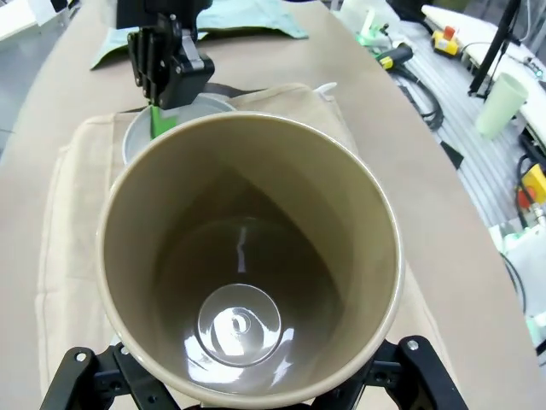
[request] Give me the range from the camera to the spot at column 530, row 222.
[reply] Looks like 42.7 centimeters.
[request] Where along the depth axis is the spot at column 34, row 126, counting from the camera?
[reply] Its depth is about 35.6 centimeters.
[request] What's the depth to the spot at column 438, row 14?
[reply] It's about 87.8 centimeters away.
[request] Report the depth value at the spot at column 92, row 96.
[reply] Roughly 38.7 centimeters.
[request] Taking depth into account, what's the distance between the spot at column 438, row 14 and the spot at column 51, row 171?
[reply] Roughly 128.8 centimeters in a straight line.
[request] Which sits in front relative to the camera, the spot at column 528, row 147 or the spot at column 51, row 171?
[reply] That's the spot at column 51, row 171.
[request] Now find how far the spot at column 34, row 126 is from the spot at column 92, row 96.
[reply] 10.2 centimeters
